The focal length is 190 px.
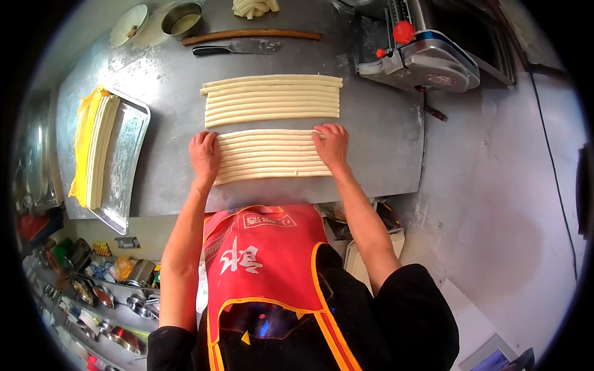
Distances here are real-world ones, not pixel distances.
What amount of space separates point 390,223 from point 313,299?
81.5 centimetres

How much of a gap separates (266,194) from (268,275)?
37.3 centimetres

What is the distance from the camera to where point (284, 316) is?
208 millimetres

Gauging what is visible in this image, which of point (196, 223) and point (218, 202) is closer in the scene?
point (196, 223)

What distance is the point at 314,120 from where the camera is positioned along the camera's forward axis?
55.0 centimetres

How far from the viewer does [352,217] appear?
1.538 ft

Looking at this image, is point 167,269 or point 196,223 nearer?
point 167,269

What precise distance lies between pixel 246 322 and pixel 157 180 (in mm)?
526

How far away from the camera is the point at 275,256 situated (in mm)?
315

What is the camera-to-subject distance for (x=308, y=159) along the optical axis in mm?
579

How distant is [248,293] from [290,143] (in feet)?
1.467

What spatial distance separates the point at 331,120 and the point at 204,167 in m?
0.397

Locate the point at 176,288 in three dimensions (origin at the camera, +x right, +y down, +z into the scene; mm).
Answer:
(-219, 168, 244)

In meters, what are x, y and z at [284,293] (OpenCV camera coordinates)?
(-0.023, 0.133, 0.223)

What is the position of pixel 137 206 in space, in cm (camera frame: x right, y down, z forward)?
(-60.6, 5.2, 49.4)

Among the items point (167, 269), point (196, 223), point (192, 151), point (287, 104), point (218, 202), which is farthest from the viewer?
point (218, 202)

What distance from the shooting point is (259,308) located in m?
0.223

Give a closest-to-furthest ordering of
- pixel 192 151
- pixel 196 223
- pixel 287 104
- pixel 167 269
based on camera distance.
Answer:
pixel 167 269 < pixel 196 223 < pixel 192 151 < pixel 287 104

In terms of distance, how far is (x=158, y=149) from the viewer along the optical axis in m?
0.454

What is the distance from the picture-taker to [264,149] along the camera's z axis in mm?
542

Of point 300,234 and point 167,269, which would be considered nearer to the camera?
point 167,269

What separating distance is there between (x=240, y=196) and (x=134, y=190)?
0.408m

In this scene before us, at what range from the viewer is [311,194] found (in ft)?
2.097
